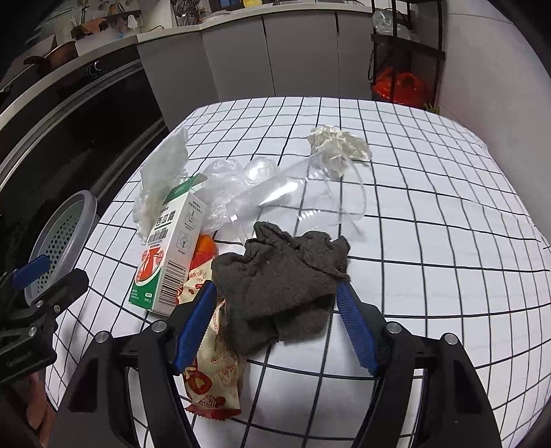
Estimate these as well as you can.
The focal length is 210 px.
closer to camera: the wrapper at (213, 376) or the surface at (342, 135)?
I'd say the wrapper at (213, 376).
From the camera's point of view, which is nearer: the surface at (258, 126) or the surface at (270, 324)?
the surface at (270, 324)
Is the surface at (308, 171) set back farther from the camera than the rag at (282, 275)? (yes/no)
Yes.
How far does the rag at (282, 275) sit from the surface at (342, 135) in centimeters? Round it.
The distance is about 17 centimetres.
